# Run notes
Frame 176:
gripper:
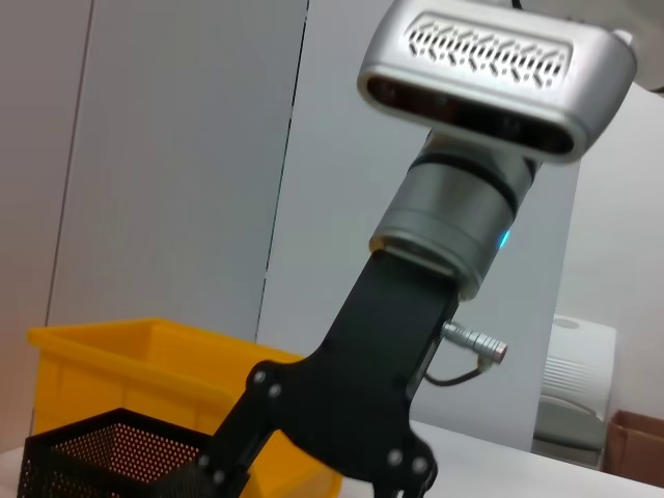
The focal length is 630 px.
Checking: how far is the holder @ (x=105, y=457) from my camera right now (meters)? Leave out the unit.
0.351
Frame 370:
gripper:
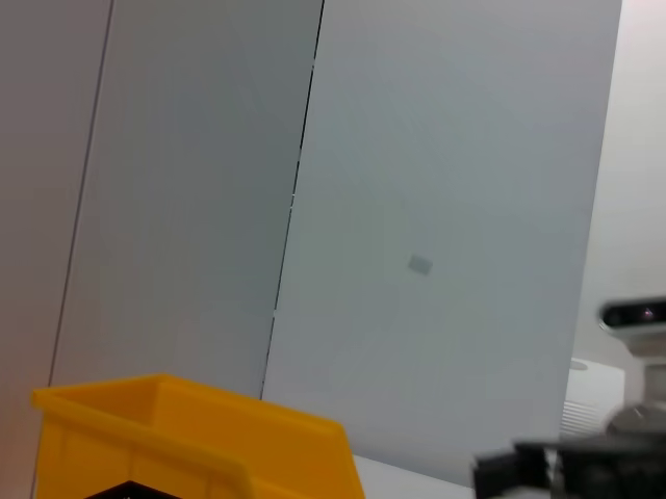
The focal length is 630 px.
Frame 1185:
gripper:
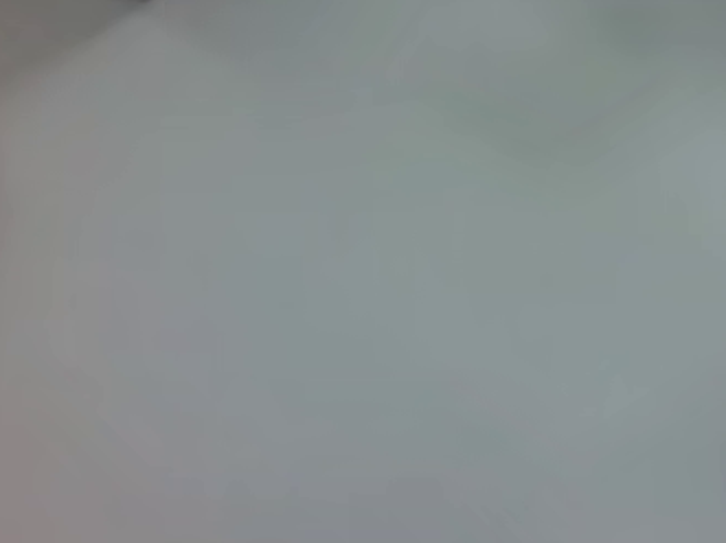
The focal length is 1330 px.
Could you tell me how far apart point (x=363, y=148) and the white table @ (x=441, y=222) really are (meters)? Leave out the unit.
0.017
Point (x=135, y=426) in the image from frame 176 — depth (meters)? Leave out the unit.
0.355
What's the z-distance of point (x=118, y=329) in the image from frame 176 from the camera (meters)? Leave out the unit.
0.540
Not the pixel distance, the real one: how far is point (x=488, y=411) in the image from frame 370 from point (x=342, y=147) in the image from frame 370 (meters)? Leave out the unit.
0.404
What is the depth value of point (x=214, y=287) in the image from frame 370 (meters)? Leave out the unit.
0.748
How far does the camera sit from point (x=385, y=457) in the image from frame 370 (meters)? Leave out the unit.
0.847
